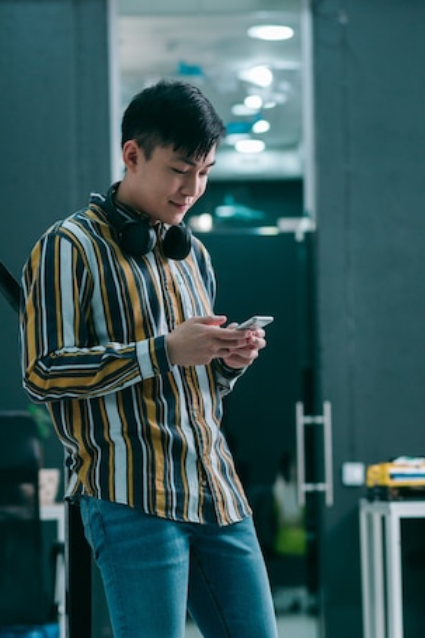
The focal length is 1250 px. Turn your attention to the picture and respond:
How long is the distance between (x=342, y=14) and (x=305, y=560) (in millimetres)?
2741

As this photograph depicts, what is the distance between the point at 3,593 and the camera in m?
4.02

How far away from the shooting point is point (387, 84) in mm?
5913

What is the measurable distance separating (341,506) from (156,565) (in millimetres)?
3985

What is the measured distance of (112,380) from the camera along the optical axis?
5.98 ft

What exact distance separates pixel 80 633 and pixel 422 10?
465 cm

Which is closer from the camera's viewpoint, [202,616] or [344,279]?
[202,616]

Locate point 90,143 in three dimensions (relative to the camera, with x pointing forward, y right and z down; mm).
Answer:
(5884, -574, -825)

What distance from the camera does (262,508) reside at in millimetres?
6909

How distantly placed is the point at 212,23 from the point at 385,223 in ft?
4.18

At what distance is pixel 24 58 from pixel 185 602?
4433mm

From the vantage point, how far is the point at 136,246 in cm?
195

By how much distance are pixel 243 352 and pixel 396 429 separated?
396 cm

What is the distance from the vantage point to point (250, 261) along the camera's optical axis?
683 centimetres

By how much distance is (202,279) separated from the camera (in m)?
2.18

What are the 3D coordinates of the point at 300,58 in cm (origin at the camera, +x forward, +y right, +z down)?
(600, 42, -125)

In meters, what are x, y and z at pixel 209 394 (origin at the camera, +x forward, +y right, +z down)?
(2.02, 0.00, 0.12)

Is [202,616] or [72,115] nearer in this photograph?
[202,616]

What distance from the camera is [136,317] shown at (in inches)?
76.3

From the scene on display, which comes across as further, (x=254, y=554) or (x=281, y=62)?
(x=281, y=62)

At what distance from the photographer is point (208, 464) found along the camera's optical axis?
1.92m
